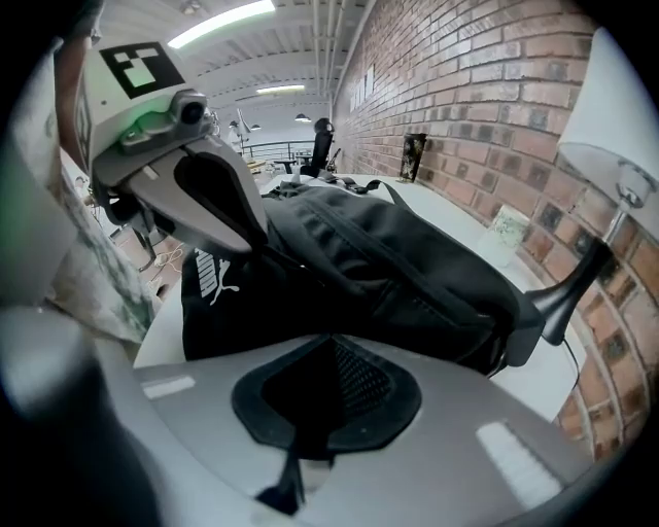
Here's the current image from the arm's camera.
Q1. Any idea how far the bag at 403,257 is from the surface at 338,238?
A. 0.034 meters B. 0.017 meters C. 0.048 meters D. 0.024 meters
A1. C

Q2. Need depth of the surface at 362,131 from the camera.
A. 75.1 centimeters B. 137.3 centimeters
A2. B

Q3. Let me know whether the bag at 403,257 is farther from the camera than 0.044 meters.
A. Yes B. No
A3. A

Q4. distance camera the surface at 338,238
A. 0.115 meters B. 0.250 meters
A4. A

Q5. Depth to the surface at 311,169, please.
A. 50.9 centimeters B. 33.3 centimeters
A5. A

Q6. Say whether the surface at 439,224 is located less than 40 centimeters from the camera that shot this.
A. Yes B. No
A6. A

